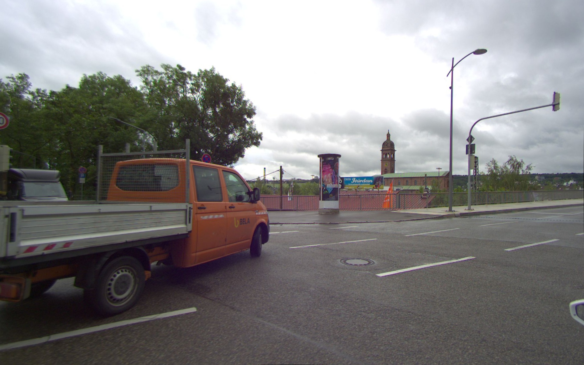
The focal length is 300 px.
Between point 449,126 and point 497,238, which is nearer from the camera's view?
point 497,238

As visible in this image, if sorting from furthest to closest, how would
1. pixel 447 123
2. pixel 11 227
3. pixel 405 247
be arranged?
pixel 447 123, pixel 405 247, pixel 11 227

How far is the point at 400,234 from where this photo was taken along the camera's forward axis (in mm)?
9592

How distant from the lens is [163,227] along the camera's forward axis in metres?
3.95

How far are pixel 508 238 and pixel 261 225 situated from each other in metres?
7.39

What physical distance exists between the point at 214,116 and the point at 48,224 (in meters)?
24.6

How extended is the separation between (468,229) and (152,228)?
34.3 feet

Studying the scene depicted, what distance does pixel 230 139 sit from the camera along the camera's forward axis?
2831 centimetres

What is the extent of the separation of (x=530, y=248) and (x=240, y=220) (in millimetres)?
6978

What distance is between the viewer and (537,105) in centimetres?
1549

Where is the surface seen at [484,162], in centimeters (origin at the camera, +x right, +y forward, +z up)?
(2900, 4572, 319)

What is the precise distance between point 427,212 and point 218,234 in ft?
45.8

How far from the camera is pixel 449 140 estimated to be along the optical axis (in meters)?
17.4

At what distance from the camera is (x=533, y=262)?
6.01 m

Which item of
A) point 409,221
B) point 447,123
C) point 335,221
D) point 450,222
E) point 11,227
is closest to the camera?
point 11,227

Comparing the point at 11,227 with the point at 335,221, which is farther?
the point at 335,221

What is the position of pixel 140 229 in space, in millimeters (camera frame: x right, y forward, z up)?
(-1875, 3665, -529)

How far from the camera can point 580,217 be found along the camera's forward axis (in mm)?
13833

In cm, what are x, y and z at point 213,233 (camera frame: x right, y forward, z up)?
(-134, 497, -78)

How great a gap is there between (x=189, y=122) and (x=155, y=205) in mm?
24128

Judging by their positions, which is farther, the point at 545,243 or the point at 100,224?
the point at 545,243

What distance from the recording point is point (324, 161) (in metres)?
17.9

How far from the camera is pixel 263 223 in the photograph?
6.46 m
